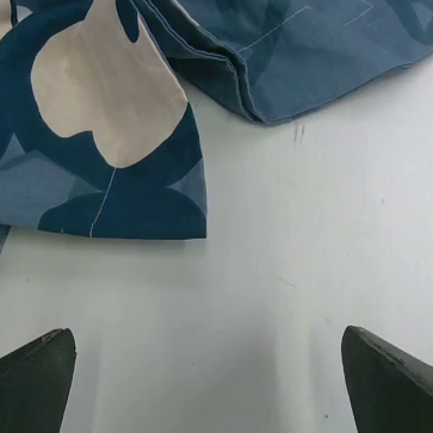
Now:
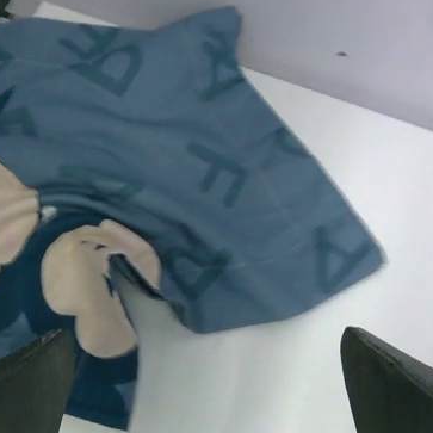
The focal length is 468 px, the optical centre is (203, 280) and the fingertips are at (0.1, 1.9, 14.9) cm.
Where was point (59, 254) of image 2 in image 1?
[50, 70]
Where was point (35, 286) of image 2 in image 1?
[26, 105]
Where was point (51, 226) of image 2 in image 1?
[32, 22]
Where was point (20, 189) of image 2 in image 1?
out of view
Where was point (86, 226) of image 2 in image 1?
[79, 20]
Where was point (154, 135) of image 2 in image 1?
out of view
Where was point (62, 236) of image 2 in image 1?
[51, 41]
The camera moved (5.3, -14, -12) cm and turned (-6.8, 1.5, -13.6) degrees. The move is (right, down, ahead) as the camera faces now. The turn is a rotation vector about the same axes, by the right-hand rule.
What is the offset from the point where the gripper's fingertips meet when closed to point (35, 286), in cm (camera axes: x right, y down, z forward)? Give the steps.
Match in image 1: (26, 105)
Lens distortion: small
With the camera's turn undone = (26, 105) rotated by (6.8, -1.5, 13.6) degrees = (57, -5)
Parallax in y = -5 - 286 = -291 px
Pixels from centre = -5 - 280 = -285 px
Depth = (focal length × move down - pixels from centre × move ahead) / parallax = (468 × (-14) - (-285) × (-12)) / (-291) = (-6552 - 3420) / (-291) = -9972 / (-291) = 34.3 cm
Right of the camera = (x - centre x) × depth / focal length = (35 - 203) × 34.3 / 468 = -12.3 cm
Down from the camera = (y - centre y) × depth / focal length = (286 - 280) × 34.3 / 468 = 0.4 cm
Offset = (right, down, depth) - fingertips = (-12.3, 0.4, 34.3) - (0.1, 1.9, 14.9) = (-12.4, -1.5, 19.4) cm
Between the fingers? no
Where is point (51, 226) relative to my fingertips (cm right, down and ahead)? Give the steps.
Match in image 1: (32, 22)
Lens distortion: small
With the camera's turn undone = (32, 22) rotated by (6.8, -1.5, 13.6) degrees = (82, -97)
Parallax in y = -97 - 226 = -323 px
Pixels from centre = -97 - 280 = -377 px
Depth = (focal length × move down - pixels from centre × move ahead) / parallax = (468 × (-14) - (-377) × (-12)) / (-323) = (-6552 - 4524) / (-323) = -11076 / (-323) = 34.3 cm
Right of the camera = (x - centre x) × depth / focal length = (51 - 203) × 34.3 / 468 = -11.1 cm
Down from the camera = (y - centre y) × depth / focal length = (226 - 280) × 34.3 / 468 = -4.0 cm
Offset = (right, down, depth) - fingertips = (-11.1, -4.0, 34.3) - (0.1, 1.9, 14.9) = (-11.2, -5.9, 19.4) cm
Between the fingers? no
